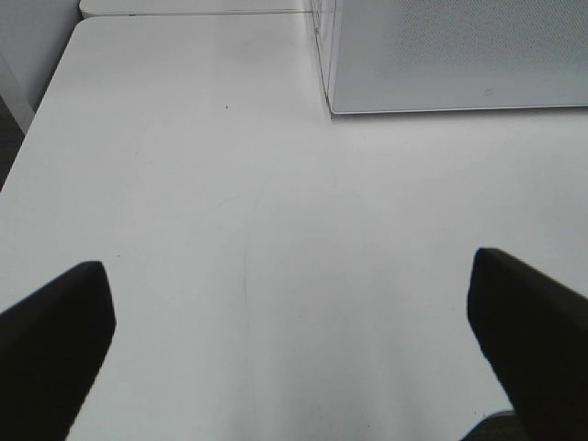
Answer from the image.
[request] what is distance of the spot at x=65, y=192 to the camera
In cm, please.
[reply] 46.5 centimeters
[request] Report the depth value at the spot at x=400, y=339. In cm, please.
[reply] 36.9 centimeters
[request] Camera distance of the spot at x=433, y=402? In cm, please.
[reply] 33.8 centimeters
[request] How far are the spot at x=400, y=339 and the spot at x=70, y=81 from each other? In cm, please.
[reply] 50.5 centimeters
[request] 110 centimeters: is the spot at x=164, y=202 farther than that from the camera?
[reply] no
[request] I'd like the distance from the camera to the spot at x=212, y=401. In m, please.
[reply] 0.337 meters
